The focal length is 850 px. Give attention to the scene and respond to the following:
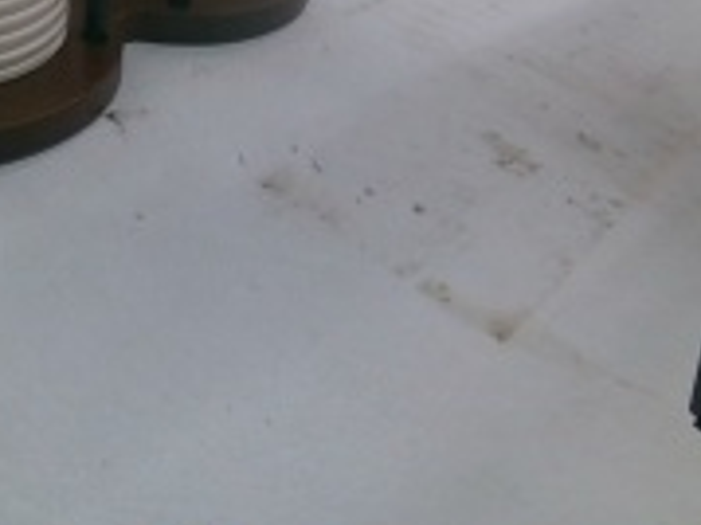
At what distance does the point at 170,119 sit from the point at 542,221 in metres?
0.107

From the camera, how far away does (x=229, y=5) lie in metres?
0.276

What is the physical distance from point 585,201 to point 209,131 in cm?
10.8

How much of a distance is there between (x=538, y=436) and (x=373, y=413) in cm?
3.4

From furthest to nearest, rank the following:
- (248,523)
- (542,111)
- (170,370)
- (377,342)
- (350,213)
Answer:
(542,111) → (350,213) → (377,342) → (170,370) → (248,523)

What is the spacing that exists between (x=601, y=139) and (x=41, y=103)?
0.173m

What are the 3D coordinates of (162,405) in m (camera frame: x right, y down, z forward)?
(-0.037, 0.028, 0.166)

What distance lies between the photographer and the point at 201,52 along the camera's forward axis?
0.891 feet

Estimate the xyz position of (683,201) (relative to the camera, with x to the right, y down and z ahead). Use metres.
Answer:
(0.095, -0.018, 0.265)

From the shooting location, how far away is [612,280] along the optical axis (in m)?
0.229

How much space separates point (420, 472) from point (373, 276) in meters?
0.055

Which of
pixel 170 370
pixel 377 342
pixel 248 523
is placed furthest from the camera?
pixel 377 342

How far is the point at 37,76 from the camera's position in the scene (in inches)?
8.71

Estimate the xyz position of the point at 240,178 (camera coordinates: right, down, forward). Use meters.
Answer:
(-0.030, -0.023, 0.226)

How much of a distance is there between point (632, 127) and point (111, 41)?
0.557 ft

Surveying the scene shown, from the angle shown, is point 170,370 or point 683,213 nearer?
point 170,370

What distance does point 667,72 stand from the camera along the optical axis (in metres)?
0.331

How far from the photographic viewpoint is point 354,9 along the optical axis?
12.48 inches

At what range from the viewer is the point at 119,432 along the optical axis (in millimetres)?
158

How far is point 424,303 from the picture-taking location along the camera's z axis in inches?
8.11

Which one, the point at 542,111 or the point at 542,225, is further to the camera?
the point at 542,111

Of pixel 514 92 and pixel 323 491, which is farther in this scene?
pixel 514 92

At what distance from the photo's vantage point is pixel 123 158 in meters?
0.221
